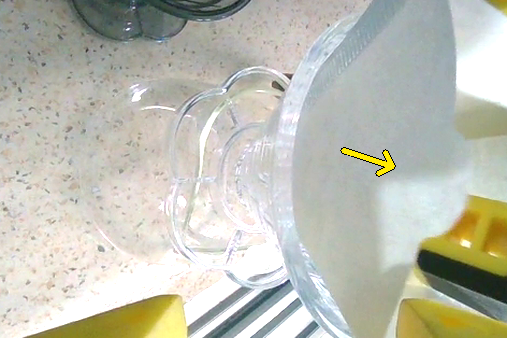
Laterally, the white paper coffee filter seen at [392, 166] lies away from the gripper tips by 24 mm right.
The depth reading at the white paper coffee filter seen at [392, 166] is 100 mm.
